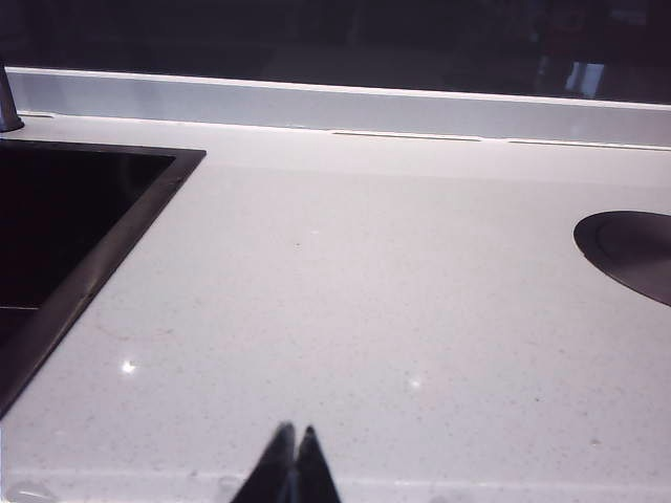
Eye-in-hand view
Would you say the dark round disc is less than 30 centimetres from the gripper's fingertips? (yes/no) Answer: no
